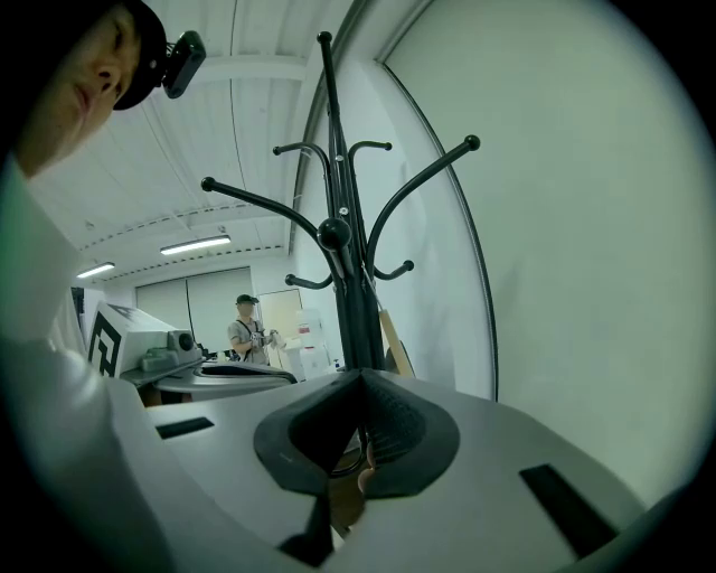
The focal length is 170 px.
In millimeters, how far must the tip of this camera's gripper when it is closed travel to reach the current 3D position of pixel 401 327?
591

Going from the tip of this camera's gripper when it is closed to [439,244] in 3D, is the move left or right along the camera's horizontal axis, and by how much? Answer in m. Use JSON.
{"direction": "right", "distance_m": 0.229}

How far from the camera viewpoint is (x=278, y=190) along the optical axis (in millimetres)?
2063

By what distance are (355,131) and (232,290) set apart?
185.56 inches

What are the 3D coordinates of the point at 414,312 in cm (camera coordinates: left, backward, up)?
(-19.3, -57.6, -9.7)

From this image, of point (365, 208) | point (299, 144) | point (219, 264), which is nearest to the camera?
point (299, 144)

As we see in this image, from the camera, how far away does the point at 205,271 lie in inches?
141.71

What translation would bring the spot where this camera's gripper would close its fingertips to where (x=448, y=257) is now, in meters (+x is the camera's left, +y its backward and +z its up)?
(-0.253, -0.330, 0.129)

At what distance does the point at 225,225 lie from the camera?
2.489 metres

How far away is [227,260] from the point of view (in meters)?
3.852

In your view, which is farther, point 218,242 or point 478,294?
point 218,242

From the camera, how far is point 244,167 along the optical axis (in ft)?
4.757

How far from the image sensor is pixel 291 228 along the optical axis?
2997 mm

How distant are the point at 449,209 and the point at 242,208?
9.403ft

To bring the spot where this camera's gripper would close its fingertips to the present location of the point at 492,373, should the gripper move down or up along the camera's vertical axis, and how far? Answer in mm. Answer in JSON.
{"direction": "down", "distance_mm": 240}

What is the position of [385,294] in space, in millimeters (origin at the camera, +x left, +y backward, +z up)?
(-111, -723, -41)

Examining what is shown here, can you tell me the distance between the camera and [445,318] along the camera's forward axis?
0.456 m

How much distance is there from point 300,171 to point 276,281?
3154 millimetres

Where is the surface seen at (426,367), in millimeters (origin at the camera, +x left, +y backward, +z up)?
(-243, -553, -297)

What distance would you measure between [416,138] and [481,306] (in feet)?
1.969

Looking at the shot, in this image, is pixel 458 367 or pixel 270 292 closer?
pixel 458 367

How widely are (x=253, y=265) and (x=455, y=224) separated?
4.806m

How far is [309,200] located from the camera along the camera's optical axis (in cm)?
171.2

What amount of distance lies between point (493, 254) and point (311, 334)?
72.97 inches

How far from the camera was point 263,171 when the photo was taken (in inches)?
64.04

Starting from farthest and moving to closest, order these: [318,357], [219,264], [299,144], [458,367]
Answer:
1. [219,264]
2. [318,357]
3. [458,367]
4. [299,144]

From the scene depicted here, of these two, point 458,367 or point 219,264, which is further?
point 219,264
